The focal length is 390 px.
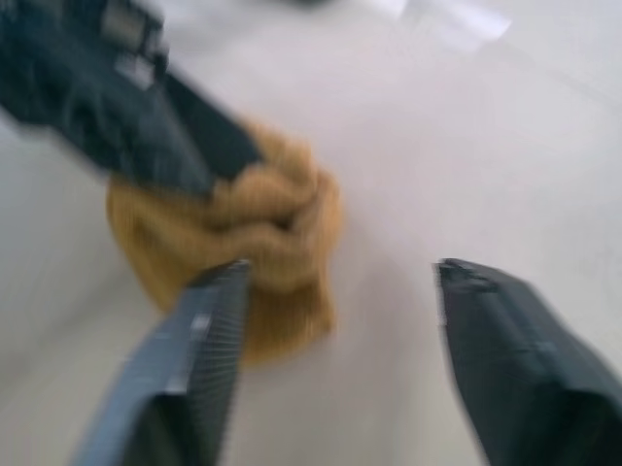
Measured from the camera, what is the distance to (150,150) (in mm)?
108

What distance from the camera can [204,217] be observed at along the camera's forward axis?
0.13 m

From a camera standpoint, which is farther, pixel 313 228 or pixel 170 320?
pixel 313 228

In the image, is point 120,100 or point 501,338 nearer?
point 501,338

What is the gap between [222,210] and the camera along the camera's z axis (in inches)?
5.00

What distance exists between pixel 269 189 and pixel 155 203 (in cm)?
3.9

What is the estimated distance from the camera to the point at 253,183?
13.1 cm

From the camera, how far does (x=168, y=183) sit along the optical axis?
0.11 metres

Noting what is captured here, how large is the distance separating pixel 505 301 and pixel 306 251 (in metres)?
0.07

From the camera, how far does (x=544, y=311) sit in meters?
0.07

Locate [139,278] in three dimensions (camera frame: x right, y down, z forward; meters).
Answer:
(-0.061, 0.017, 0.140)

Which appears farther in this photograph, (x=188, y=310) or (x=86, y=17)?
(x=86, y=17)

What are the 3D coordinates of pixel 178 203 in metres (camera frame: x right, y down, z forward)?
(-0.042, -0.010, 0.127)

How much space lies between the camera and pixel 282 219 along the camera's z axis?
0.14 metres

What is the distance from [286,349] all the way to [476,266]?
68 mm

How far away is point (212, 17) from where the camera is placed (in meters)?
0.24

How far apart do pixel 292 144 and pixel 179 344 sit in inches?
4.37

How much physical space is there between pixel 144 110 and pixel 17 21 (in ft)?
0.14

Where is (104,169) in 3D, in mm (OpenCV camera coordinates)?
(-60, -19, 113)

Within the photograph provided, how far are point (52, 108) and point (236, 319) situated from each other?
80mm

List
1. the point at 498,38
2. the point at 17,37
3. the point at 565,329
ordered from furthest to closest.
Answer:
the point at 498,38 → the point at 17,37 → the point at 565,329

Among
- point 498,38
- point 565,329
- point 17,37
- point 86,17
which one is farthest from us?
point 498,38

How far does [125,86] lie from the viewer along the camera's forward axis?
10.3 cm
